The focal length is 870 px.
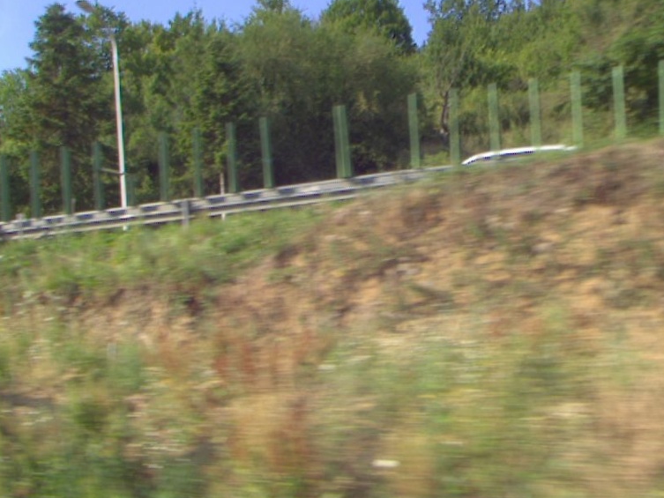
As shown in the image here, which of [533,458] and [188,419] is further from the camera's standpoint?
[188,419]

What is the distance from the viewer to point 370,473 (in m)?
6.19

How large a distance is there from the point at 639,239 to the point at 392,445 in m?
5.11

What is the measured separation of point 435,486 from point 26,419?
467 centimetres

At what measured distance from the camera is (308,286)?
11237 millimetres

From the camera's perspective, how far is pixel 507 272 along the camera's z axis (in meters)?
10.5

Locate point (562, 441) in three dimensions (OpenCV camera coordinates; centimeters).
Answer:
(160, 128, 588)

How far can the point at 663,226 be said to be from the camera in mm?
10209

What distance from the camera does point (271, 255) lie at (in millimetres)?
12874

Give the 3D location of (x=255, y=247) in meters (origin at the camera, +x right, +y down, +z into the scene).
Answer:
(-1.17, -0.01, 13.38)

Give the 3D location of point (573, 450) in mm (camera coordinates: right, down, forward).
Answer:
(1557, 1246, 5458)

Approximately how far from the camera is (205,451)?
7.29 metres

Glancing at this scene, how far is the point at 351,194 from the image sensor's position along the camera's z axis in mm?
15348

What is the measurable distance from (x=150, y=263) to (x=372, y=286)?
4091 millimetres

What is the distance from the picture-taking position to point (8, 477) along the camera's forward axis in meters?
7.66

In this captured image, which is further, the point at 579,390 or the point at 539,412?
the point at 579,390

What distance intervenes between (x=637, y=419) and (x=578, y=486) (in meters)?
0.55

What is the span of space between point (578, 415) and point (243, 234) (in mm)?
9152

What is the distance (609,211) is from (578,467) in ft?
19.6

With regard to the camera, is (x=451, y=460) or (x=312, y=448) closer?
(x=451, y=460)

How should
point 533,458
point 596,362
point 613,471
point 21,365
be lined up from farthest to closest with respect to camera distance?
point 21,365
point 596,362
point 533,458
point 613,471

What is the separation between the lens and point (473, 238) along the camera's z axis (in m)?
11.4

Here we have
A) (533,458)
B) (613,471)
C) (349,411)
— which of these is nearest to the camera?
(613,471)
